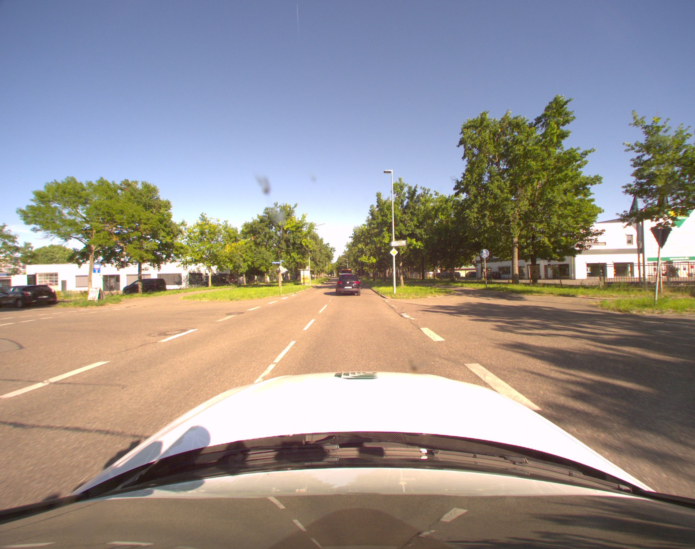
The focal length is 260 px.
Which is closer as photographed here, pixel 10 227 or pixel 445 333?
pixel 445 333

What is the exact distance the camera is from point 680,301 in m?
9.93

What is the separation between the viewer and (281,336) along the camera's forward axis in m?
6.55

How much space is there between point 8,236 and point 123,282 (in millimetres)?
22858

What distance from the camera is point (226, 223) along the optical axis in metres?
36.6

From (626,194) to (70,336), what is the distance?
22520 mm

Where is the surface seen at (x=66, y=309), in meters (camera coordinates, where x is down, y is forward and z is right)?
(2.37, 17.17, -18.88)

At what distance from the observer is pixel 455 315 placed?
925 centimetres

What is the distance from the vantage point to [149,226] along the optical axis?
19.6 metres

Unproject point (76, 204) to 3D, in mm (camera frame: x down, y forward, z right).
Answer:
(-4496, 17207, -18242)

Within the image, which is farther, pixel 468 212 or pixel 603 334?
pixel 468 212

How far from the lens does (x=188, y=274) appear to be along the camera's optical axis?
4356cm

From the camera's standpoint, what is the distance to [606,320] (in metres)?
7.88

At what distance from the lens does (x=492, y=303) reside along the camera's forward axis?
41.9ft

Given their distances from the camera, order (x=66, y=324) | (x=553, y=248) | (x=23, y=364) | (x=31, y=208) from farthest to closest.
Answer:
(x=553, y=248)
(x=31, y=208)
(x=66, y=324)
(x=23, y=364)

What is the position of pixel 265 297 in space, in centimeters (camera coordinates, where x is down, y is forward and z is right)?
(188, 2021, -675)

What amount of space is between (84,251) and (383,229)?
927 inches

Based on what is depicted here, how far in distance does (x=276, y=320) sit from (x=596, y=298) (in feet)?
48.7

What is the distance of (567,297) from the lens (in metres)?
13.2

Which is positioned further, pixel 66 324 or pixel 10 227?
pixel 10 227

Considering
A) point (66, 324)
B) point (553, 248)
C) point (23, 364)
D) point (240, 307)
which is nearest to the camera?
point (23, 364)

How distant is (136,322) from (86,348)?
13.6ft

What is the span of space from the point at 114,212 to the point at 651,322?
1072 inches
